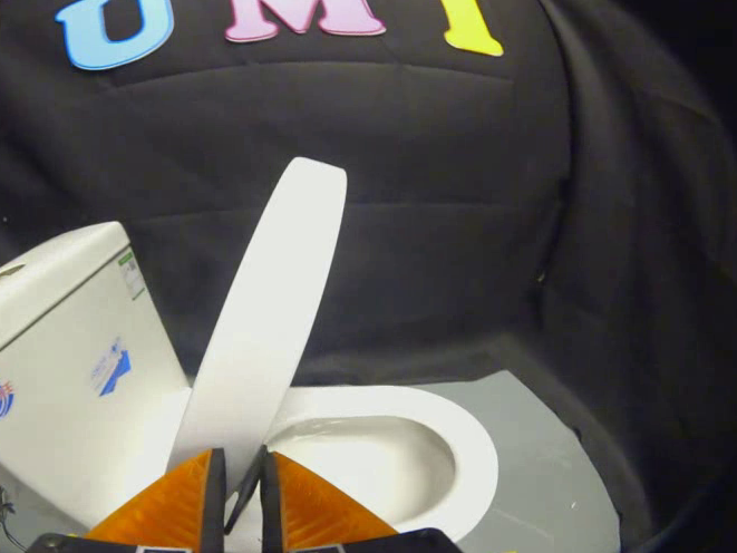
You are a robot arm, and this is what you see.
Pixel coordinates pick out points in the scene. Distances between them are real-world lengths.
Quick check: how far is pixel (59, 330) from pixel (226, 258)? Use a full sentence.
The actual distance between pixel (59, 330) and pixel (226, 258) is close to 591 millimetres.

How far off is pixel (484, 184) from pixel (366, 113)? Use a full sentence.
The segment joining pixel (366, 113) and pixel (484, 184) has a length of 344 millimetres.

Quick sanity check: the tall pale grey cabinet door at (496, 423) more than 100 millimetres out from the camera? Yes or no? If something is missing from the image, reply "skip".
skip

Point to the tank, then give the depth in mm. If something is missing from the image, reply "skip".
(44, 355), 218 millimetres

